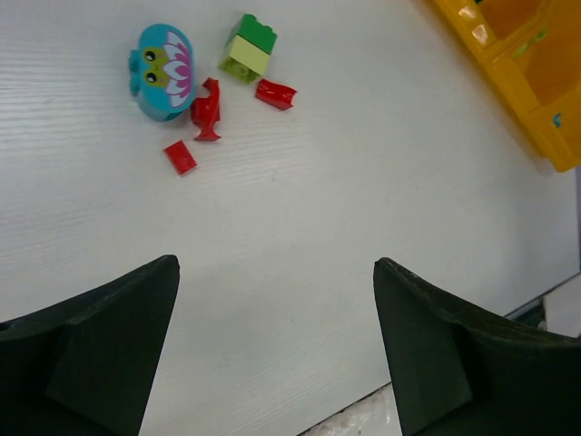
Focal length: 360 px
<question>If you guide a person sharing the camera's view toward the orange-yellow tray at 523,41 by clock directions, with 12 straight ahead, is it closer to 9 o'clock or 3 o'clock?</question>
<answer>3 o'clock.</answer>
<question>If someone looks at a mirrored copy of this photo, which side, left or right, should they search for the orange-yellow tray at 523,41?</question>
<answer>Left.</answer>
